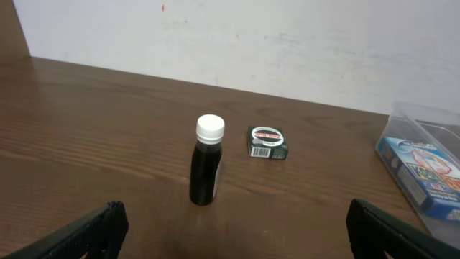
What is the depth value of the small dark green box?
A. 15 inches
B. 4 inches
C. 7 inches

A

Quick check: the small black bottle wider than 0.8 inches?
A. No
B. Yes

B

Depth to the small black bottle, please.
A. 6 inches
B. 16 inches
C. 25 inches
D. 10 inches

D

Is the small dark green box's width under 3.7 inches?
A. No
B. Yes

B

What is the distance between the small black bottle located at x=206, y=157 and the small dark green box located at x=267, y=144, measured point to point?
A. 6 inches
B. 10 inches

A

